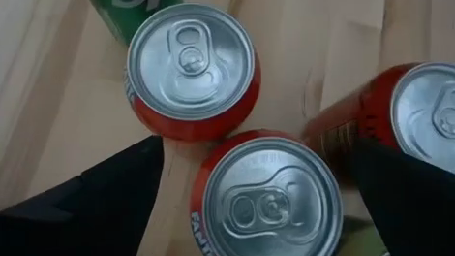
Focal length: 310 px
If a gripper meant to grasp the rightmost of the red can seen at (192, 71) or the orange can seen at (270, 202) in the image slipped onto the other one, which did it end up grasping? the red can
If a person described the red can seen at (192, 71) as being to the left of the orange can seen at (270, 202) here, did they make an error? no
